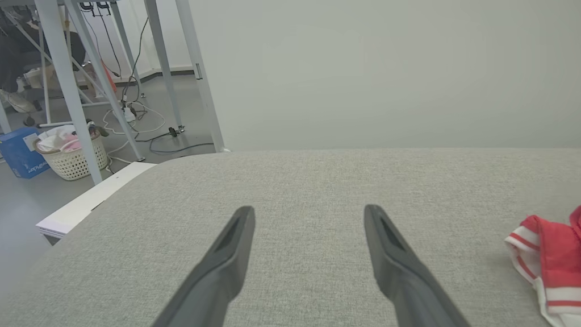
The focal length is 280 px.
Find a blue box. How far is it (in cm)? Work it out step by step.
Pixel: (15, 144)
Edge pixels: (14, 131), (31, 177)
Span in the image = √((31 − 14)² + (177 − 131)²) = 49 px
Physical span ≈ 21.5 cm
Distance = focal length × physical span / span in the image = 280 × 21.5 / 49 = 122.9 cm
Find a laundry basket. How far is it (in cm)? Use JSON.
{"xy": [67, 162], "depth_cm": 113.8}
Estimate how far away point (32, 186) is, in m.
1.225
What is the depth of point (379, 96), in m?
0.585
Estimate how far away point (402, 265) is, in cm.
7.6
